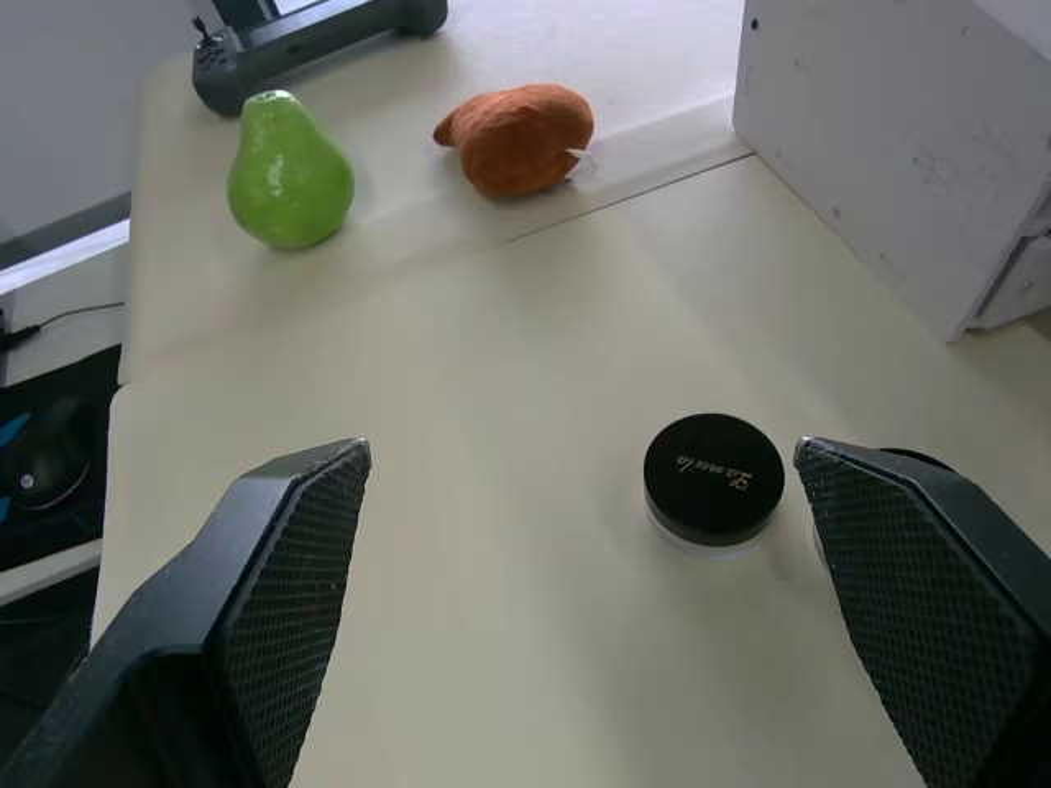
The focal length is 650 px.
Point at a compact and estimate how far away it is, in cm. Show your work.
Pixel: (713, 476)
Edges: (644, 481), (784, 481)
Apparent span = 784 - 644 = 140 px
Actual span: about 5.1 cm
Depth = focal length * actual span / apparent span = 650 * 5.1 / 140 = 23.7 cm
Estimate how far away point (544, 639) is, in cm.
24.4
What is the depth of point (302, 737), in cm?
7.2
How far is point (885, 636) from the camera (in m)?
0.079
